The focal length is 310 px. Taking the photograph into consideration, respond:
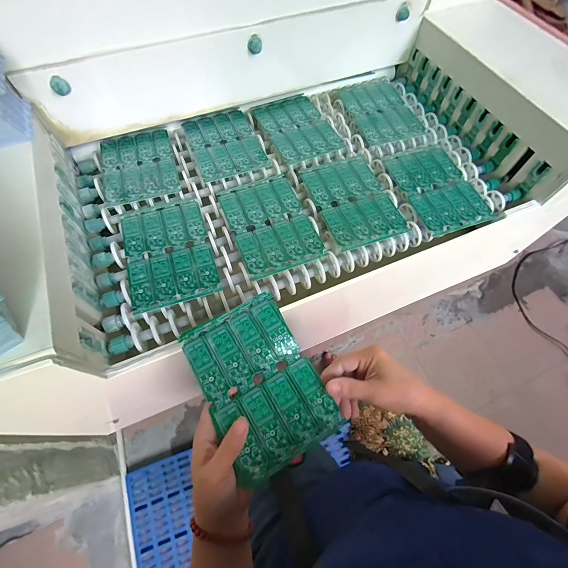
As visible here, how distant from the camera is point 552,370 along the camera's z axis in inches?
53.41

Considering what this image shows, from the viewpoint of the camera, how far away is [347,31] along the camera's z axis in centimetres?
62.2

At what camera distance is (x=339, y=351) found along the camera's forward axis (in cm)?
137.3

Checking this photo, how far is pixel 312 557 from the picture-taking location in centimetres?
32.9

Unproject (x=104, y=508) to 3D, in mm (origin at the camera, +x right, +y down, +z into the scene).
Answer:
(-656, 823, 1124)

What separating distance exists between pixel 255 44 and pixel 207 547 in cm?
68.4

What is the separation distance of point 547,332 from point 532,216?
3.538 ft

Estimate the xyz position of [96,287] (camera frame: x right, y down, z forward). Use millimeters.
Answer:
(-266, 5, 435)

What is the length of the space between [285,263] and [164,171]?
0.268 m

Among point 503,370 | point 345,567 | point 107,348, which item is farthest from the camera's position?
point 503,370

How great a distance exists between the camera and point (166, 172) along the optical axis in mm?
516

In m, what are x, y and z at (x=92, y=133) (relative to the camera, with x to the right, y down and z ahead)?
(-0.321, -0.253, 0.516)

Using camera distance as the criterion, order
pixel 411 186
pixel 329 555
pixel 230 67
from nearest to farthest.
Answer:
pixel 329 555
pixel 411 186
pixel 230 67

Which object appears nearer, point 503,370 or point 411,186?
point 411,186

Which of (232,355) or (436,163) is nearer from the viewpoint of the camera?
(232,355)

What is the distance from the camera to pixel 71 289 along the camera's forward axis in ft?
1.213

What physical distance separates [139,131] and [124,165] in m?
0.087

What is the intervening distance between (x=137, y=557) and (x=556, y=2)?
10.705 ft

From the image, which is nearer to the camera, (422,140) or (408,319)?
(422,140)

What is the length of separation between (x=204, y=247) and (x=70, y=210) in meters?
0.206

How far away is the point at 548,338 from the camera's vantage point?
1.412m

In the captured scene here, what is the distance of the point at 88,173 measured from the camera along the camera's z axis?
552 mm

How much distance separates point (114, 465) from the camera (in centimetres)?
115.3
